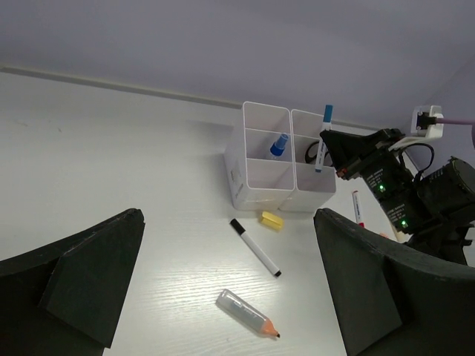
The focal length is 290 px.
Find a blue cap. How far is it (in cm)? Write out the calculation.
Pixel: (277, 148)
Opposite edges: (274, 155), (283, 133)
Size in the image = sqrt((283 - 274)**2 + (155 - 133)**2) = 24 px
Real size ~ 4.2 cm
Distance from the camera = focal length * real size / size in the image = 290 * 4.2 / 24 = 50.8 cm
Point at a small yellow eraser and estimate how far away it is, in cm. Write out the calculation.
Pixel: (271, 220)
Opposite edges: (261, 216), (282, 225)
Size in the image = sqrt((282 - 261)**2 + (225 - 216)**2) = 23 px
Real size ~ 4.2 cm
Distance from the camera = focal length * real size / size in the image = 290 * 4.2 / 23 = 53.0 cm
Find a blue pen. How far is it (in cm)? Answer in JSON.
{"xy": [317, 162], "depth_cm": 54.8}
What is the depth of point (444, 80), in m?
0.839
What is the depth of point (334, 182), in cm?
55.4
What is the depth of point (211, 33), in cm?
60.4
